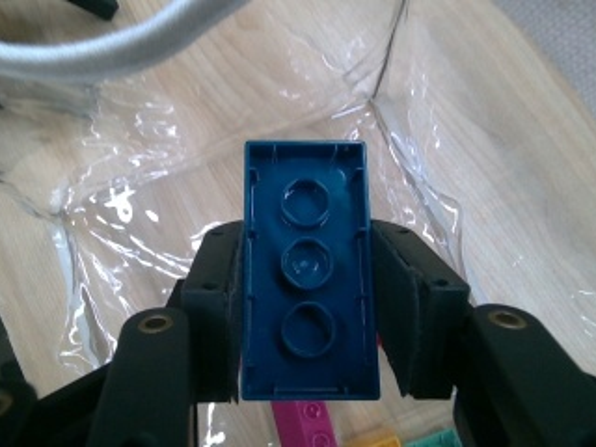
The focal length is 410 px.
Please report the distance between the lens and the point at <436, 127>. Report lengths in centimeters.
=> 28.1 centimeters
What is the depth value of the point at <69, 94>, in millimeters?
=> 288 millimeters
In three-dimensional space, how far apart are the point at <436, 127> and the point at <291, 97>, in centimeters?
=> 10.2 centimeters
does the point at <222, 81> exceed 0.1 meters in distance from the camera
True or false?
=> True
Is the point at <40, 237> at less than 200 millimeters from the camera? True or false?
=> False
